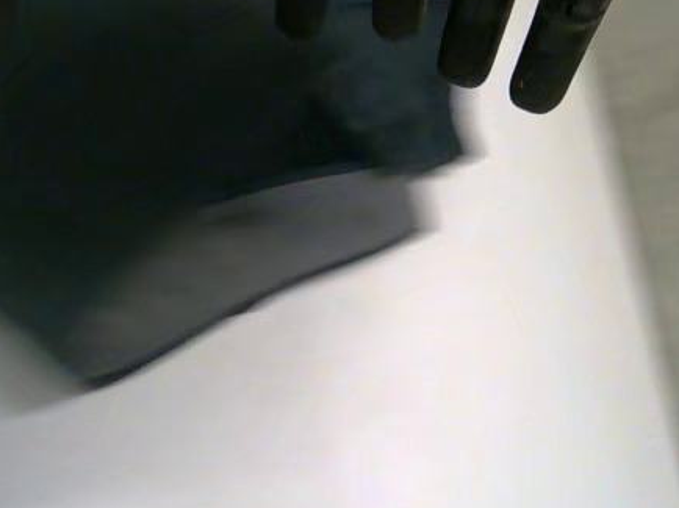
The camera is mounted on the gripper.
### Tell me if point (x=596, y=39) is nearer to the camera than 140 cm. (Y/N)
Y

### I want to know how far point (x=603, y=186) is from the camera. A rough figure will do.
71 cm

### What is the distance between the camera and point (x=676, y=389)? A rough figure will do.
71 cm

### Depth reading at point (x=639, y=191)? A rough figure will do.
74 cm

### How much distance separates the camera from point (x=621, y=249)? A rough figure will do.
71 cm

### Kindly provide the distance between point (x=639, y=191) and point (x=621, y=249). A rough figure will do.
8 cm

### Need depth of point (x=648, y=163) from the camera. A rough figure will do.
73 cm

